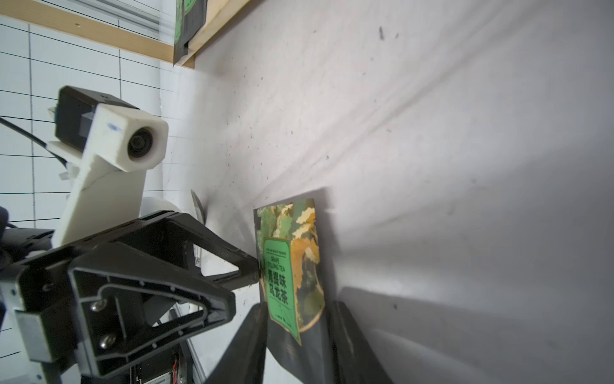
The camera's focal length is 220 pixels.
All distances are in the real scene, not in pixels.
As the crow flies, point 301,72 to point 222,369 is 11.5 centimeters.
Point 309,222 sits 9.8 centimeters from the camera.
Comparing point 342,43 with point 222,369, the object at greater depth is point 342,43.
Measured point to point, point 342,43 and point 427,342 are 10.5 centimeters apart.
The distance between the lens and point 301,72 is 10.7 centimeters.
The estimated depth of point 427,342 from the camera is 6.8 centimeters.
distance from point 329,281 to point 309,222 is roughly 2.8 centimeters
